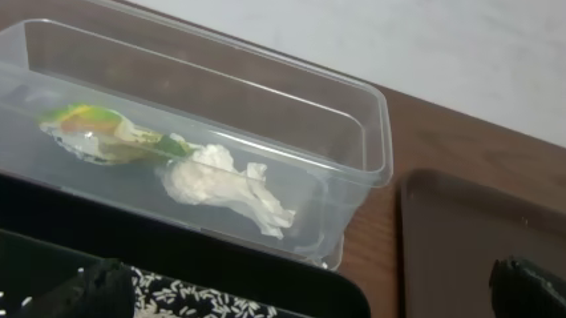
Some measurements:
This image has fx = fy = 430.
Question: For alignment with the large dark brown serving tray located at <471, 226>, what lateral step should the arm take? Don't use digits.
Answer: Right: one hundred fifty-eight millimetres.

Question: How far ahead along the tool axis is the large dark brown serving tray located at <471, 226> from the TCP? Don't use digits.
Answer: Two hundred sixty-seven millimetres.

